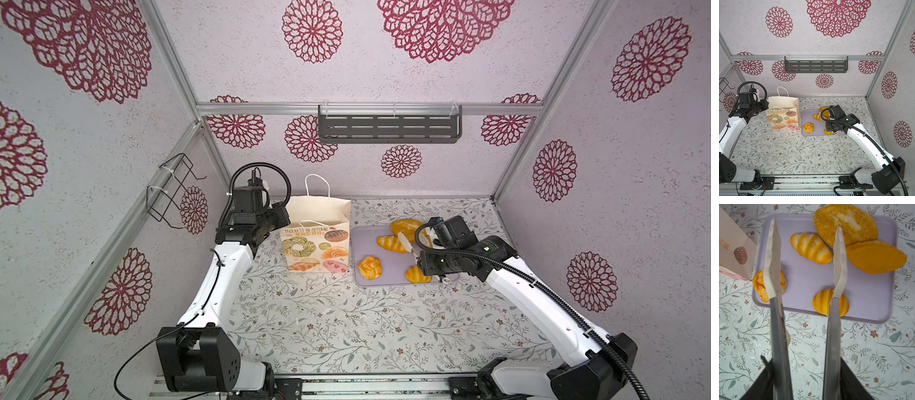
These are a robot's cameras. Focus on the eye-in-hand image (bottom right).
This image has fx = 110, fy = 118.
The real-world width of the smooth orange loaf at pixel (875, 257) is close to 7.3 centimetres.
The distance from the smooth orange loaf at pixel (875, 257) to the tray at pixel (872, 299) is 9.8 centimetres.
